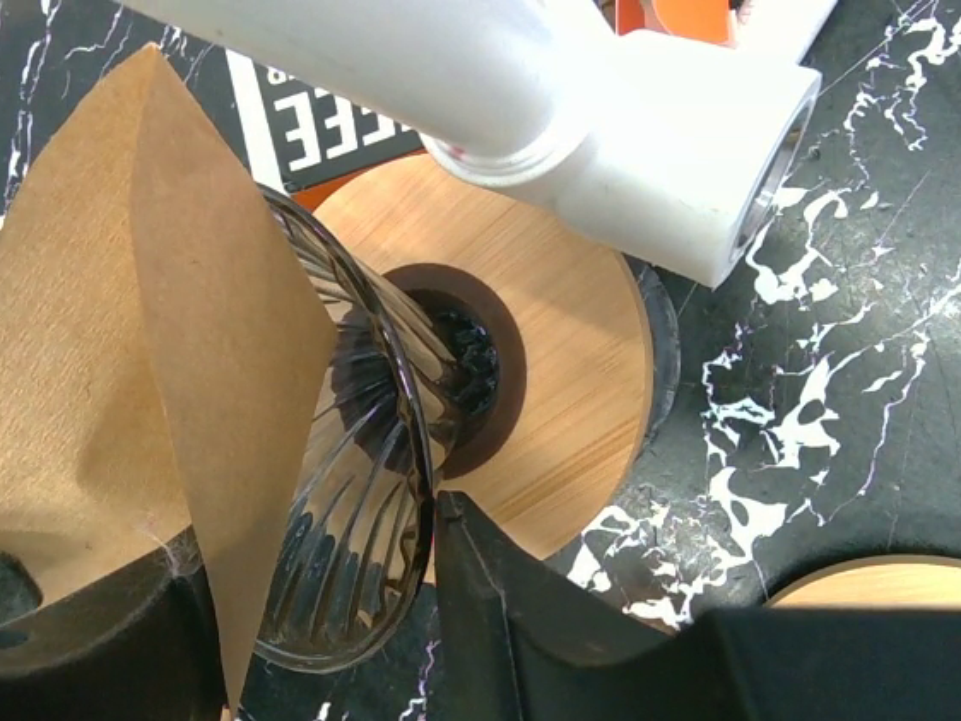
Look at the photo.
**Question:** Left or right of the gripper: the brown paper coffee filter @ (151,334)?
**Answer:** From what I can see, left.

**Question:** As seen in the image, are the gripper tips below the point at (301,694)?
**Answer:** No.

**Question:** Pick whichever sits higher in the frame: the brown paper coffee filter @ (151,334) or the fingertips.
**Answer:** In the frame, the brown paper coffee filter @ (151,334) appears higher than the fingertips.

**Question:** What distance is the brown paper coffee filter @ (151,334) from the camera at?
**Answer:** Looks like 3.8 inches.

